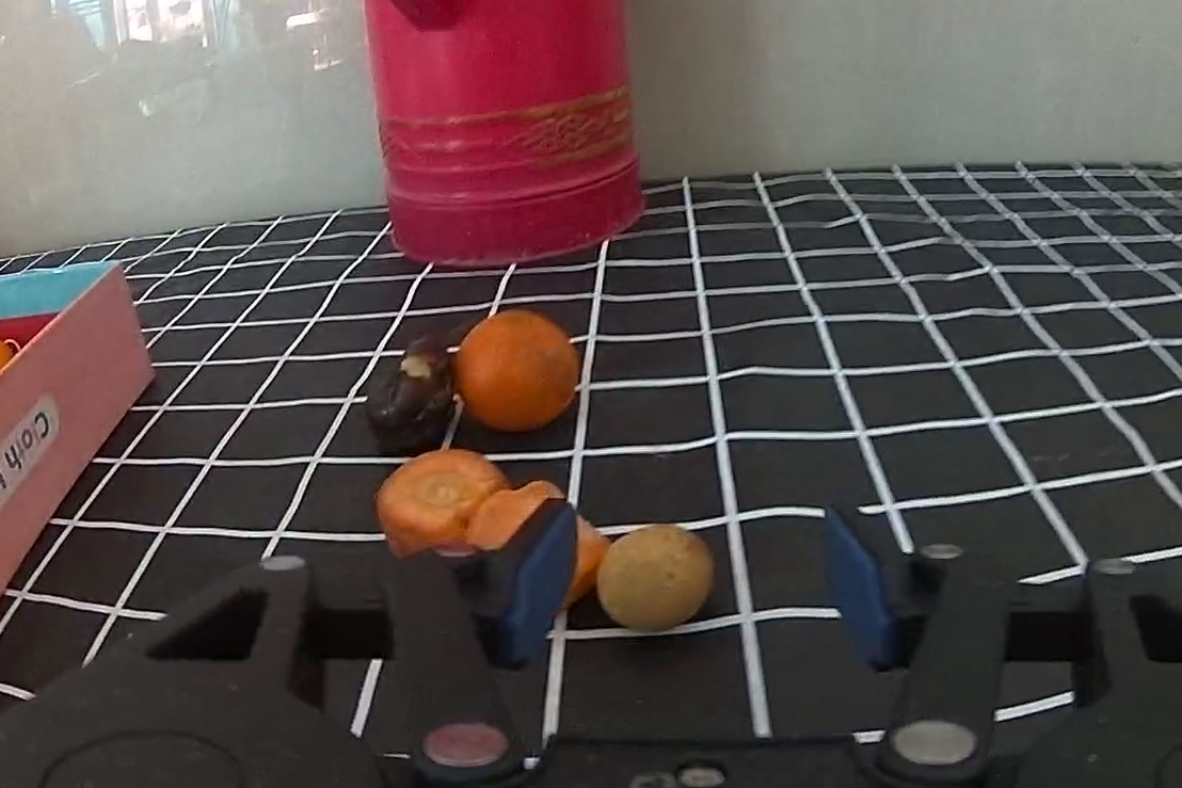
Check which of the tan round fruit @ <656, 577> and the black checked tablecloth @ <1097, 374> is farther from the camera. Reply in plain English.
Of the tan round fruit @ <656, 577> and the black checked tablecloth @ <1097, 374>, the more remote from the camera is the black checked tablecloth.
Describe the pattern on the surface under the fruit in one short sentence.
It has a grid of white lines on a black background.
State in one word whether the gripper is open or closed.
Open
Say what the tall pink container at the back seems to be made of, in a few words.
Painted metal
